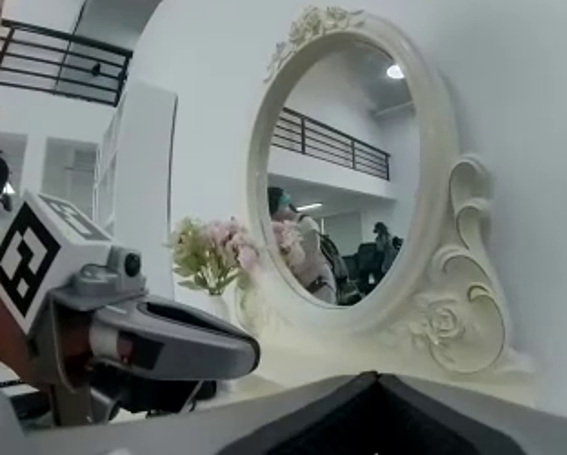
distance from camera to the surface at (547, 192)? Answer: 9.9 inches.
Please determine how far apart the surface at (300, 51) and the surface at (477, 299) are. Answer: 24.6 inches.
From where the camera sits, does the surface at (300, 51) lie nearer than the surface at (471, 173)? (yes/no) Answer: No.
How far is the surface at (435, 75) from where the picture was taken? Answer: 13.8 inches.
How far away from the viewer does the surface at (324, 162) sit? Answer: 23.2 inches.
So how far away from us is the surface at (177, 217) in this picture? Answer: 51.3 inches.
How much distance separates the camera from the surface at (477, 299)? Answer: 11.5 inches.
